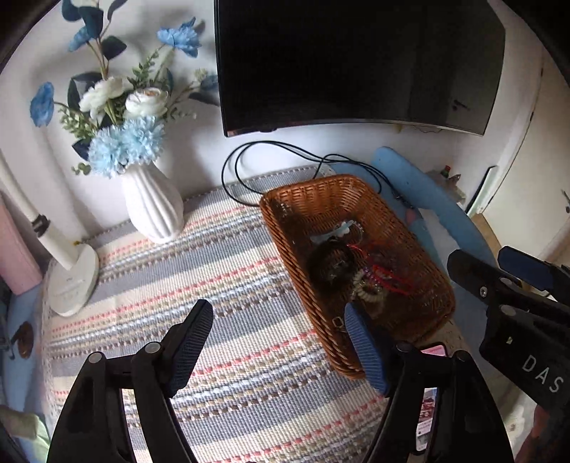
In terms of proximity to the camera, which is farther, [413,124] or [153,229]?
[413,124]

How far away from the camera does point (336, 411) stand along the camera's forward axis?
7.83 inches

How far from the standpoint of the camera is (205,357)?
242 mm

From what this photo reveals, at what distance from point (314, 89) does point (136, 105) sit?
0.759 feet

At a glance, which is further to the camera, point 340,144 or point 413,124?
point 340,144

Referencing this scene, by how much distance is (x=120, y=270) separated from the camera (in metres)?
0.311

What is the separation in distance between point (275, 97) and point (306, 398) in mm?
379

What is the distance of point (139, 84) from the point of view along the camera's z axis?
178mm

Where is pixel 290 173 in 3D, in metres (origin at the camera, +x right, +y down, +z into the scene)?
(0.022, -0.152, 0.460)

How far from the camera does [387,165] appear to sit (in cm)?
45.1

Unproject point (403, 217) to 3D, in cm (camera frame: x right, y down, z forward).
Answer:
(25.5, -5.2, 40.2)

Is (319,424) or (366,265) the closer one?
(319,424)

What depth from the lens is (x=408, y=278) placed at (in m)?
0.280

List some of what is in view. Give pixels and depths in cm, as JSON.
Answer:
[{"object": "basket", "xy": [310, 185], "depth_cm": 34.9}]

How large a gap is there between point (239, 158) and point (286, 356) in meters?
0.360

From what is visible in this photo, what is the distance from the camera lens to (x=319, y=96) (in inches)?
10.23

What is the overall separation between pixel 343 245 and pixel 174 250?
0.270 m

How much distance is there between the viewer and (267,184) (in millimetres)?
436
